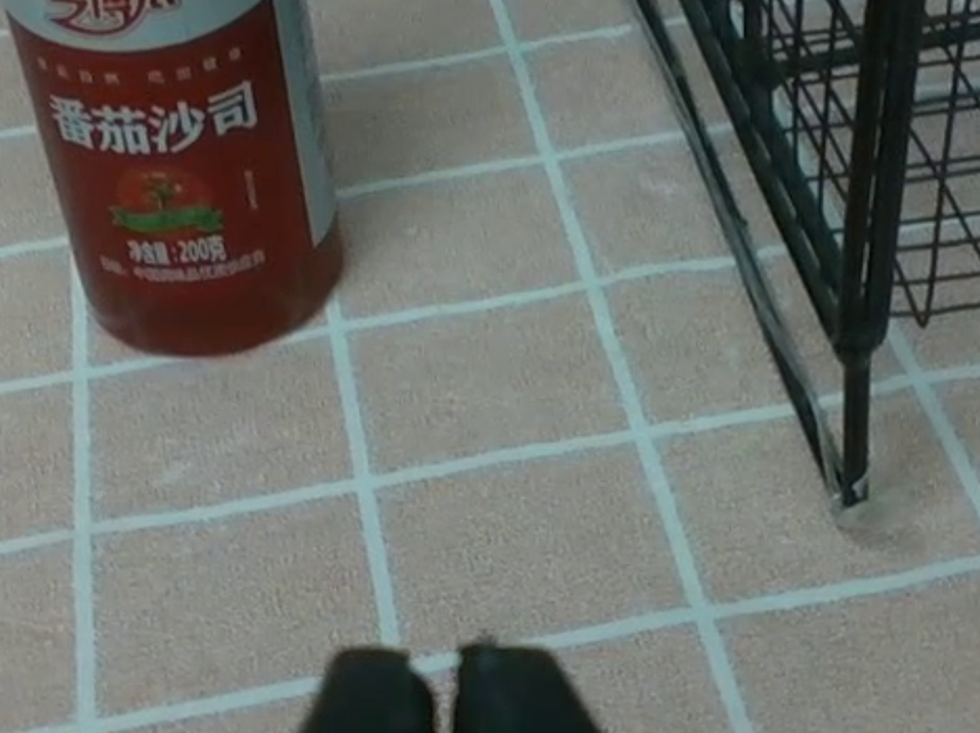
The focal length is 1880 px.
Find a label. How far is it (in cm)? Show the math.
Location: (164, 95)
Endpoints: (38, 120), (314, 70)
Span in pixels = sqrt((314 - 38)**2 + (120 - 70)**2) = 280 px
Actual span ~ 4.6 cm
Depth = focal length * actual span / span in pixels = 1880 * 4.6 / 280 = 30.9 cm
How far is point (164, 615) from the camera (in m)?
0.297
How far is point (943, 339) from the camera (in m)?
0.326
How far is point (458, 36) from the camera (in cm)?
40.6
